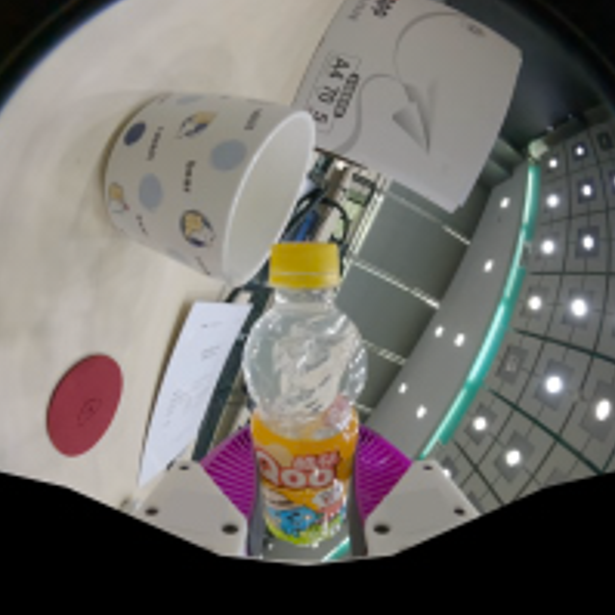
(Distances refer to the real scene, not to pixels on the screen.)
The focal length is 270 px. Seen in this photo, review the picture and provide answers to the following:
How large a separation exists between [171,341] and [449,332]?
4.482 m

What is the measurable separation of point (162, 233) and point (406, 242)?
5143 mm

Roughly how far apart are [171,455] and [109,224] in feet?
1.314

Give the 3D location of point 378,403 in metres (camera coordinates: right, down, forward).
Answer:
(1.563, 2.081, 5.518)

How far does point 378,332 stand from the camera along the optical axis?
5203 mm

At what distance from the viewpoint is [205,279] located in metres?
0.280

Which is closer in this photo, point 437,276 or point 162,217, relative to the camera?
point 162,217

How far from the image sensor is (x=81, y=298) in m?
0.109

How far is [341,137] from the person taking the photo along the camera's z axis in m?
0.254

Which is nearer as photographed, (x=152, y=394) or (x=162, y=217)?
(x=162, y=217)

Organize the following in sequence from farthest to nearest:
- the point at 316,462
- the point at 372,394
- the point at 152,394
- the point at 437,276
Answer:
the point at 372,394 → the point at 437,276 → the point at 152,394 → the point at 316,462

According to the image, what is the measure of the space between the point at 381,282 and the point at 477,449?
11.435 feet

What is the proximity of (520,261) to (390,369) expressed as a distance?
11.294ft

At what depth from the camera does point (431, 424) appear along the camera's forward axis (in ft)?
10.490

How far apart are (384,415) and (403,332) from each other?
170.4cm

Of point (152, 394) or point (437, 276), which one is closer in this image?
point (152, 394)

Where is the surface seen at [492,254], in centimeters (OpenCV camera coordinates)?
(291.4, -86.6, 345.6)

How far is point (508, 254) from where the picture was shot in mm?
2994

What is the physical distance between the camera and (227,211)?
8.2 cm

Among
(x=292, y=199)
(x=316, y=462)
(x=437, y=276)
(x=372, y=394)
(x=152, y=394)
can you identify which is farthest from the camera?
(x=372, y=394)

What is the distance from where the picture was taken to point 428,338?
4.743m

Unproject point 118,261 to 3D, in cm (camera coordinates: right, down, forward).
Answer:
(-11.4, -3.0, 13.2)

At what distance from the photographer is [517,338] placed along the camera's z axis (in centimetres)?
233.6
